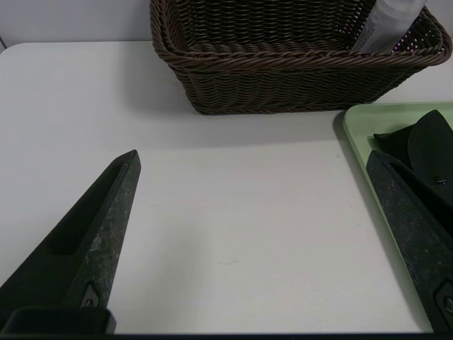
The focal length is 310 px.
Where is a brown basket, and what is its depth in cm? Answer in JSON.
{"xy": [257, 55], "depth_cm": 26.8}
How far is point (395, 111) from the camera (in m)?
0.37
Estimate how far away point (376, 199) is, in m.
0.30
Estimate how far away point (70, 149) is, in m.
0.32
